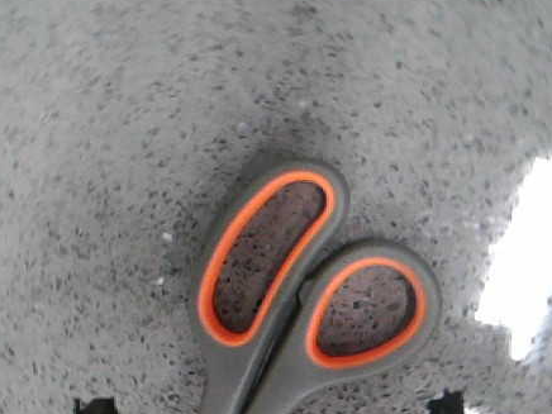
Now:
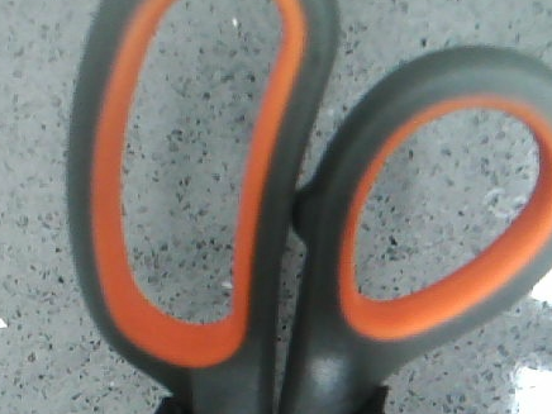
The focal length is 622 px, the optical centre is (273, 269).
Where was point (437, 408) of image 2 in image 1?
[333, 393]
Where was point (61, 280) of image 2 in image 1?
[13, 197]
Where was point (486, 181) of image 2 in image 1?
[424, 199]
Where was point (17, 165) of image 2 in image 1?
out of view
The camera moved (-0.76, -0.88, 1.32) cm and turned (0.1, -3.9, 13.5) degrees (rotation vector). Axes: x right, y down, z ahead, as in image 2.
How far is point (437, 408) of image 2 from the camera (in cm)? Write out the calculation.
Match in image 1: (333, 393)
Lens distortion: small
With the camera's turn undone = (333, 393) rotated by (-0.1, 3.9, -13.5) degrees = (404, 373)
Shift in y = 373 − 408 = -35 px
Pixels from centre = 373 − 269 = 104 px
Depth = (focal length × move down − pixels from centre × move ahead) / shift = (622 × (-0.88) − 104 × 1.32) / (-35) = (-547.36 − 137.28) / (-35) = -684.64 / (-35) = 19.6 cm
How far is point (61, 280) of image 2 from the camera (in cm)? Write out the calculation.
Match in image 1: (13, 197)
Lens distortion: small
With the camera's turn undone = (13, 197) rotated by (-0.1, 3.9, -13.5) degrees = (52, 256)
Shift in y = 256 − 280 = -24 px
Pixels from centre = 256 − 269 = -13 px
Depth = (focal length × move down − pixels from centre × move ahead) / shift = (622 × (-0.88) − (-13) × 1.32) / (-24) = (-547.36 − (-17.16)) / (-24) = -530.2 / (-24) = 22.1 cm
